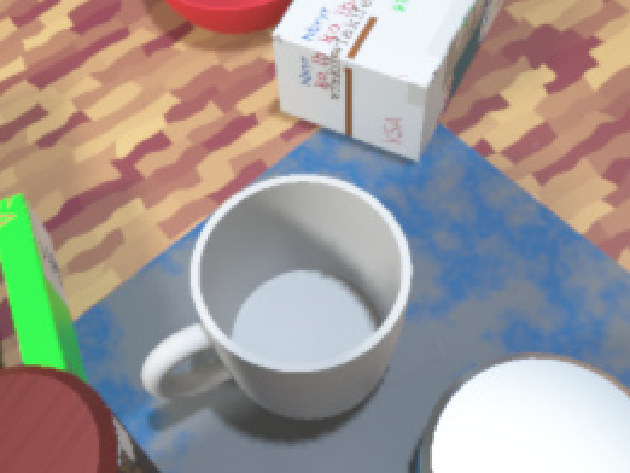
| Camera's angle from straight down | 29 deg |
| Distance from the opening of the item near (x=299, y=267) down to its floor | 65 mm |
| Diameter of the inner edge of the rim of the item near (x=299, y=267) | 72 mm |
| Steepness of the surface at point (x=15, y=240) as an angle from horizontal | 0 deg |
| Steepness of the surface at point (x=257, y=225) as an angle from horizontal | 87 deg |
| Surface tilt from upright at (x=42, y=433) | 90 deg |
